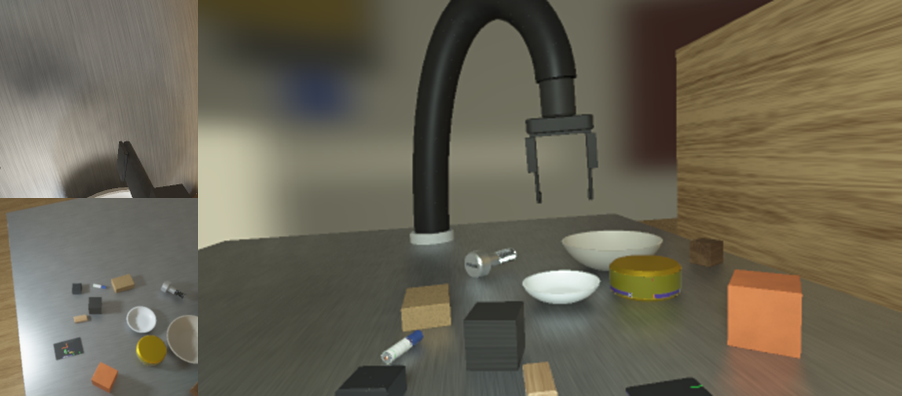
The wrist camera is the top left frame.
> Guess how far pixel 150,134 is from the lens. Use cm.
26.3 centimeters
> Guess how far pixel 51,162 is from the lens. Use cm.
24.9 centimeters
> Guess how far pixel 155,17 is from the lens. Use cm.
22.8 centimeters
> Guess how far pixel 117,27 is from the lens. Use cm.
22.4 centimeters
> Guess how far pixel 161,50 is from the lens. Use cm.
23.8 centimeters
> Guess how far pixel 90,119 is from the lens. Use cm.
24.4 centimeters
